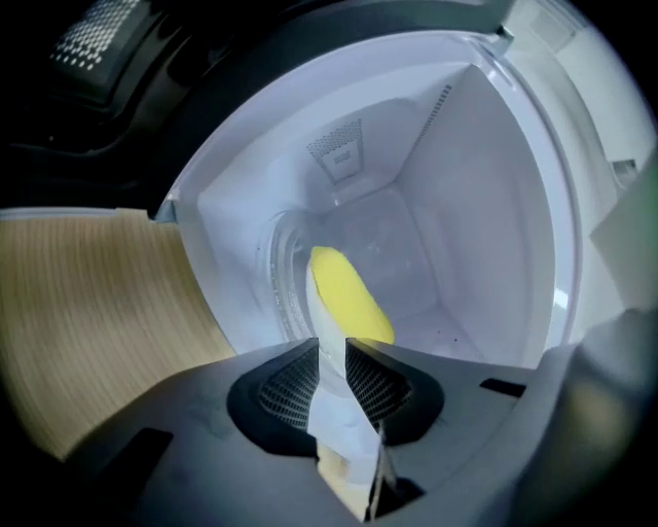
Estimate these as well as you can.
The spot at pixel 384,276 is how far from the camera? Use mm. ~290 mm.
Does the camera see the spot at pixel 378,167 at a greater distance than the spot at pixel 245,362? Yes.
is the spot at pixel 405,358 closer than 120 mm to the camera Yes.
